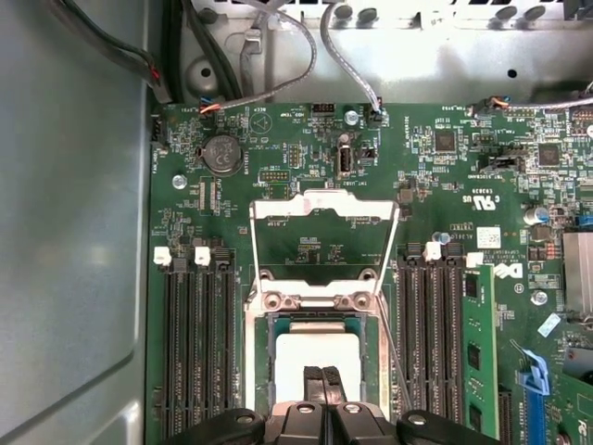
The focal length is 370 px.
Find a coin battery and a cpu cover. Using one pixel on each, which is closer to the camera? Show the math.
Coin battery: pixel (223, 154), depth ≈ 19.5 cm
Cpu cover: pixel (324, 198), depth ≈ 14.2 cm
Depths: 14.2 < 19.5
Closer to the camera: cpu cover
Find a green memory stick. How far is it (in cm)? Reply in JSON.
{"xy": [474, 352], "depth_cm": 17.7}
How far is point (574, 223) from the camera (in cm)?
19.9
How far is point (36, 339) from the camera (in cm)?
11.6
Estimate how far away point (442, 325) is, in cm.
19.1
